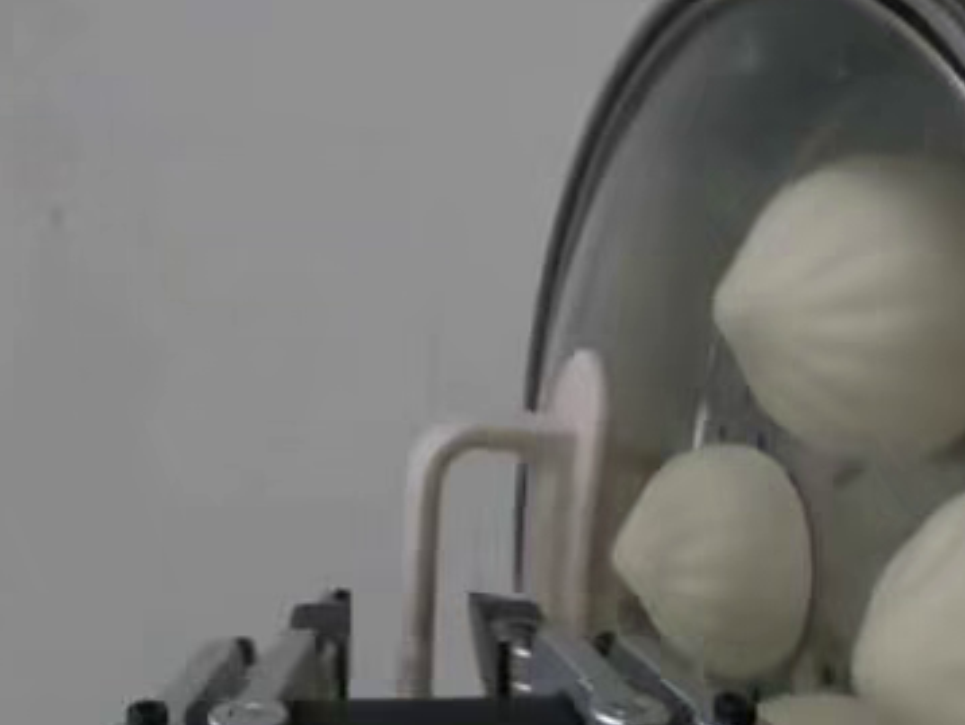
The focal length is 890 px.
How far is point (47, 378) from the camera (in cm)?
50.6
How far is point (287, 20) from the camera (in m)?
0.505
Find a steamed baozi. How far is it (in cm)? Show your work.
Position in the image: (710, 556)
Edge pixels: (663, 469), (791, 649)
Size in the image = sqrt((791 - 663)^2 + (649 - 469)^2) = 221 px
Real size: about 6.9 cm
Depth = focal length * real size / size in the image = 890 * 6.9 / 221 = 27.8 cm
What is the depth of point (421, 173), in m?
0.512
